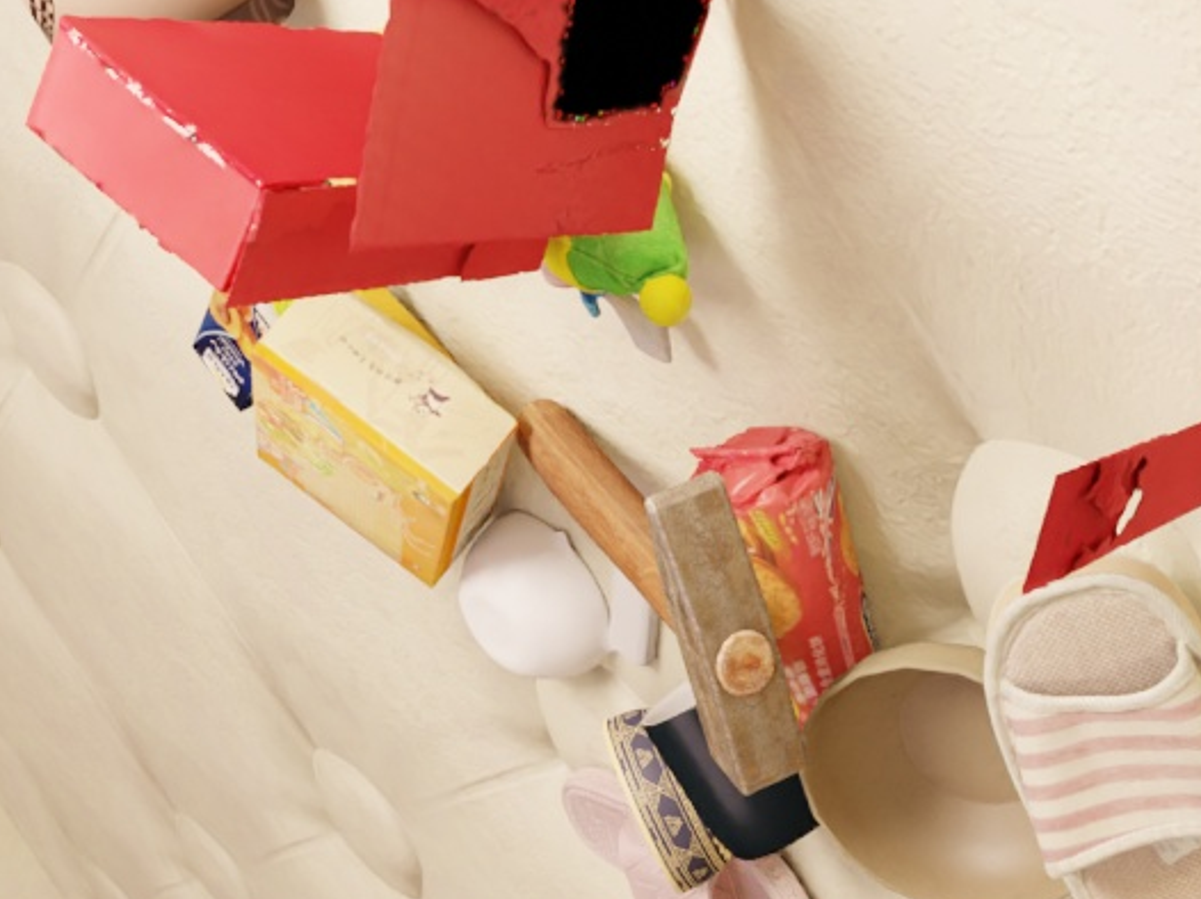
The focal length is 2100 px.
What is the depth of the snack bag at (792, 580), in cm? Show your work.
Edge pixels: (750, 427), (851, 670)
Physical size ≈ 13.3 cm
Size in pixels = √((851 - 750)² + (670 - 427)²) = 263 px
Distance = focal length · physical size / size in pixels = 2100 · 13.3 / 263 = 106.2 cm
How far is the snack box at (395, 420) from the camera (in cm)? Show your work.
Edge pixels: (246, 316), (493, 506)
Physical size ≈ 18.6 cm
Size in pixels = √((493 - 246)² + (506 - 316)²) = 312 px
Distance = focal length · physical size / size in pixels = 2100 · 18.6 / 312 = 125.2 cm
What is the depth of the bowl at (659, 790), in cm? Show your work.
Edge pixels: (607, 721), (707, 881)
Physical size ≈ 11.3 cm
Size in pixels = √((707 - 607)² + (881 - 721)²) = 189 px
Distance = focal length · physical size / size in pixels = 2100 · 11.3 / 189 = 125.6 cm
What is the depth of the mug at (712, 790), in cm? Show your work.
Edge pixels: (678, 691), (788, 847)
Physical size ≈ 10.8 cm
Size in pixels = √((788 - 678)² + (847 - 691)²) = 191 px
Distance = focal length · physical size / size in pixels = 2100 · 10.8 / 191 = 118.7 cm
